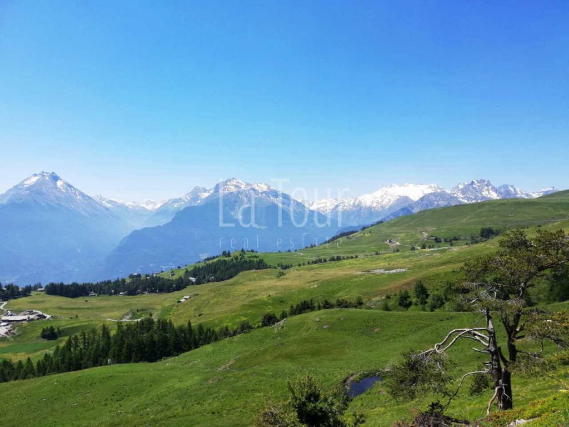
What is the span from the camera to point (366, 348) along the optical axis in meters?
63.9

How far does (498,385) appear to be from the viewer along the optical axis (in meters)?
20.3

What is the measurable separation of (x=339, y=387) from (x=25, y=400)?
220 ft

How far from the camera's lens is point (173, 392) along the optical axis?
2132 inches

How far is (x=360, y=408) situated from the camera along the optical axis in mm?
37969

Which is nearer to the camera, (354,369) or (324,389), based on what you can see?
(324,389)

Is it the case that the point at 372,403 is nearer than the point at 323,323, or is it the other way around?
the point at 372,403

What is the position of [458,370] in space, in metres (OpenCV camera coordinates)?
(22.02, 19.77, 41.75)

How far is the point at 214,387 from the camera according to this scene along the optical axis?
175ft

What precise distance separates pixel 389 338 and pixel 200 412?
38504mm

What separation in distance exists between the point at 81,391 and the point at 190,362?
76.9 ft

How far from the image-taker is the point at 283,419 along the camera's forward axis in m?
22.9

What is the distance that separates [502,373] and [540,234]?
918cm

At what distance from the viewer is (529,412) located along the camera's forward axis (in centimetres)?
1806

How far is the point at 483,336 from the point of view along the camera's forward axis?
21.2 m

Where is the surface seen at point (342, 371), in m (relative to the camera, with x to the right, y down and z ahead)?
(9.14, 25.11, 52.47)

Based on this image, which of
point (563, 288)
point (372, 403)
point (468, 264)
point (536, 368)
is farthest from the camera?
point (563, 288)

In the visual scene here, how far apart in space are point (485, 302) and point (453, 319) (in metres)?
52.3

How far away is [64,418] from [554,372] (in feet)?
211

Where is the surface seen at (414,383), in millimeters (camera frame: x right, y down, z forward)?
(7902, 10295, 20031)

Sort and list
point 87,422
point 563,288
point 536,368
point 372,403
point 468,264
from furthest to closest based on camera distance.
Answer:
point 563,288, point 87,422, point 372,403, point 468,264, point 536,368

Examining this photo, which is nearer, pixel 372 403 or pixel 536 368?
pixel 536 368

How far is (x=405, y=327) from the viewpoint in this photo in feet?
223
